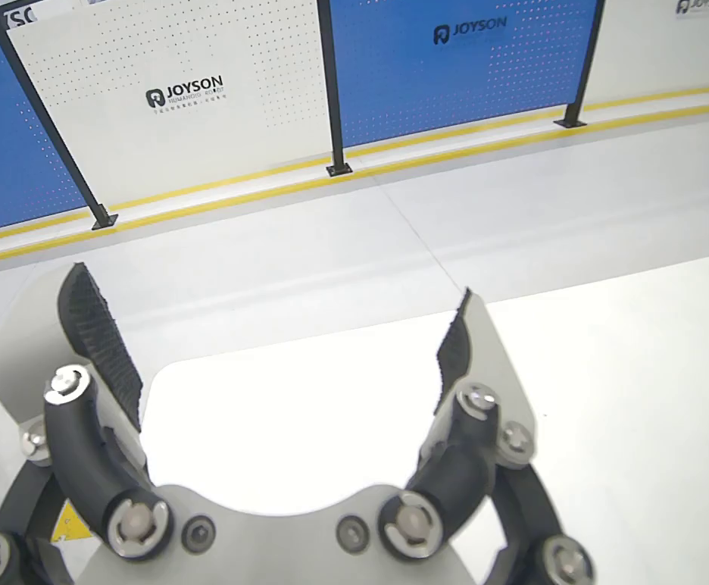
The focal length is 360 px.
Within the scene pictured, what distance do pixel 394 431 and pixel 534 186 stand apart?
1.784 meters

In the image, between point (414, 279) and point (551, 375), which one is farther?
point (414, 279)

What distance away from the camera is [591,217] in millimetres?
1646

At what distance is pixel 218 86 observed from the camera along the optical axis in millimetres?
1700

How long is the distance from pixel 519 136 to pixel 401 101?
28.77 inches

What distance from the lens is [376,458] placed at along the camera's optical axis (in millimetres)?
362

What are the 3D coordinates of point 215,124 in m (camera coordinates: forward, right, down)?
(1.821, -0.740, -0.909)

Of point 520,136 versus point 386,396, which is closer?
point 386,396

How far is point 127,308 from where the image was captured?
4.699ft

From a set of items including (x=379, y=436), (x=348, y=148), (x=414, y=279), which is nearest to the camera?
(x=379, y=436)

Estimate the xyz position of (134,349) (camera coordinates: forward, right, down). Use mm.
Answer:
(1281, -846, 226)

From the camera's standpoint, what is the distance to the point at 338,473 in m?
0.353

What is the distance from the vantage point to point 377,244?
1620 millimetres

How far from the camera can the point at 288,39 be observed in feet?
5.434

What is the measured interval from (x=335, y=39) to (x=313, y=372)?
6.066 feet

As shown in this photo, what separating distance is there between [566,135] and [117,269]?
254.7cm

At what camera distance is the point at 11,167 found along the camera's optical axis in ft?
5.303

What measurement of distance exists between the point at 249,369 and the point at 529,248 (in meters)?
1.392

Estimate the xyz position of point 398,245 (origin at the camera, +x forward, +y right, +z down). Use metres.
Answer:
(1.601, 0.186, -0.200)

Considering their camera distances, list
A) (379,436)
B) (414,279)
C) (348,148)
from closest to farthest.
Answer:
1. (379,436)
2. (414,279)
3. (348,148)

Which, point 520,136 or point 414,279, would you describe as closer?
point 414,279

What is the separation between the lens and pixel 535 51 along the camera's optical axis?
6.652 ft

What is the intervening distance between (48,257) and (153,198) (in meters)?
0.675
